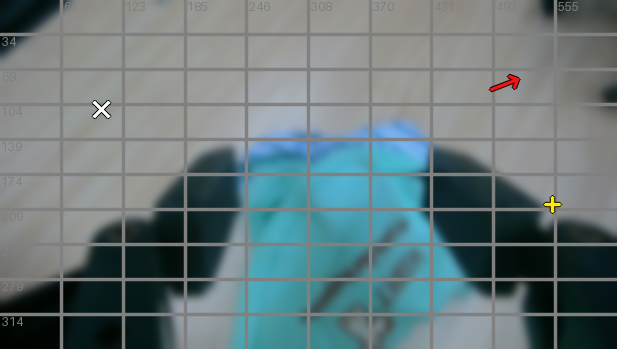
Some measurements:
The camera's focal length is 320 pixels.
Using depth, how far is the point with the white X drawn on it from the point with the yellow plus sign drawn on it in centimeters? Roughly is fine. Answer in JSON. {"value_cm": 36}
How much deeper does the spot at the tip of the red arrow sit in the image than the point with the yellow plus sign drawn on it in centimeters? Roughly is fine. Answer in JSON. {"value_cm": 4}
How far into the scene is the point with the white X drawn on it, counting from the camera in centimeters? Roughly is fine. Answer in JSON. {"value_cm": 28}
